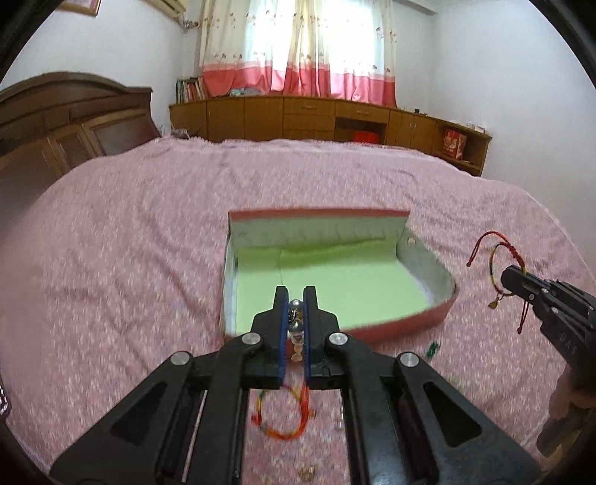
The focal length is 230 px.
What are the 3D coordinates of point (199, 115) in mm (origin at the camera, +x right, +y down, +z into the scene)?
(-923, -1201, 1871)

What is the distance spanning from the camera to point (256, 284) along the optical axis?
11.83 inches

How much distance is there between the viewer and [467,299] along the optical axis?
0.887 ft

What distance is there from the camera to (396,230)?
34.7 cm

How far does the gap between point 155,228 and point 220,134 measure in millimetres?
1939

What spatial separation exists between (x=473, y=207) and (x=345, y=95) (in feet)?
7.32

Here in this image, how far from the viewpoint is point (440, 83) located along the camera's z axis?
6.293 feet

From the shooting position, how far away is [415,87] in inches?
84.23

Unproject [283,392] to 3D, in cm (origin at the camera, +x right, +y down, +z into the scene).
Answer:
(-1.1, 14.9, 18.5)

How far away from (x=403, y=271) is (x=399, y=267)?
0.01 metres

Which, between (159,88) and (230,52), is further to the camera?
(230,52)

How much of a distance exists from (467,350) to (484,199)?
51.6 cm

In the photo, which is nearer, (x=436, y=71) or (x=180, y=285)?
(x=180, y=285)

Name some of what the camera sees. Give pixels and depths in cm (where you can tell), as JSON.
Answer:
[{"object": "box", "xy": [443, 299]}, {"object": "cord bracelet", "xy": [495, 246]}, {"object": "pink flowered bedspread", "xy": [111, 261], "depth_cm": 30.0}]

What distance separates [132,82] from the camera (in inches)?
42.51

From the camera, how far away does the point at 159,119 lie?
1642 mm

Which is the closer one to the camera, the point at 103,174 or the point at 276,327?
the point at 276,327

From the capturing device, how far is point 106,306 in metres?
0.23
